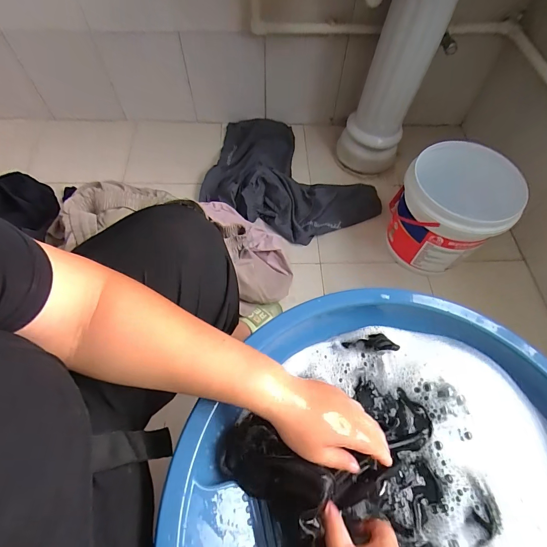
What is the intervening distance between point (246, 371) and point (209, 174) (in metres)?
0.887

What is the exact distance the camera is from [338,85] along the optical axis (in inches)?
46.79

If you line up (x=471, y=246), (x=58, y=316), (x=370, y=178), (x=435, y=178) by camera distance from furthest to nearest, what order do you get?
(x=370, y=178) → (x=435, y=178) → (x=471, y=246) → (x=58, y=316)

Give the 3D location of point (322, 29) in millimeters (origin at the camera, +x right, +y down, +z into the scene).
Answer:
(141, -697, 957)

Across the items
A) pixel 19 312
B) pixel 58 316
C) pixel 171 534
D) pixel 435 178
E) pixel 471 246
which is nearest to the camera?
pixel 19 312

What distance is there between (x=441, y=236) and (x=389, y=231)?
17.8 cm

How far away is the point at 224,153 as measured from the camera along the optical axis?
1122 mm

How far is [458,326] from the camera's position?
0.438 meters

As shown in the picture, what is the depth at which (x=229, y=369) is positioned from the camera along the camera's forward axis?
31.5 cm

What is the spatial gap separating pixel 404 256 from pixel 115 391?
0.794 m

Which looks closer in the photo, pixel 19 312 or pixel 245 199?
pixel 19 312

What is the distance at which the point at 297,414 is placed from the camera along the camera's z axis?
0.314 metres

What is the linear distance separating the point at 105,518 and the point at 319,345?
0.292 m

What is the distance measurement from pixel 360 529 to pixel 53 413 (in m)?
0.310

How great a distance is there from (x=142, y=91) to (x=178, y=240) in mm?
1036

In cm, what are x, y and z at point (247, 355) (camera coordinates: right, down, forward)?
(-2.6, 8.2, 33.5)

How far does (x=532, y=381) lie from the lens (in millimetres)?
415

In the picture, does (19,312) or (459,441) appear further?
(459,441)

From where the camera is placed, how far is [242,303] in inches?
30.60

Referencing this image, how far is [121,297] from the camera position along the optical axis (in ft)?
1.008

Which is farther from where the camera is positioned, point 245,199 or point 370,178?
point 370,178

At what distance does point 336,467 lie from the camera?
1.087 ft

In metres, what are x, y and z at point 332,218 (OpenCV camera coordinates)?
(0.176, -0.166, 1.005)
